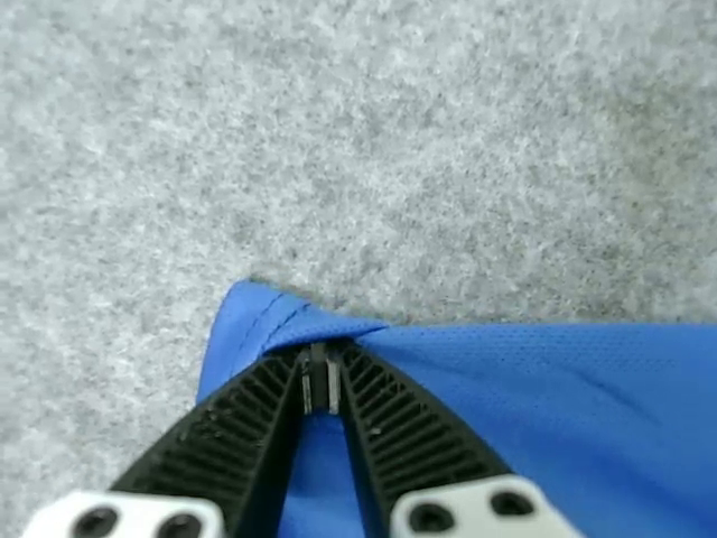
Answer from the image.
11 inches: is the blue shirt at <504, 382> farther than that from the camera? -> no
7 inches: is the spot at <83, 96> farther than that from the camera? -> no
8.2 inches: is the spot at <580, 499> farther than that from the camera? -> no
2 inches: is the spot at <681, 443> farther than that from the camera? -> yes
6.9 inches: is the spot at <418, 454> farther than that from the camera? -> no
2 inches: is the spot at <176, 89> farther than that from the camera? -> yes
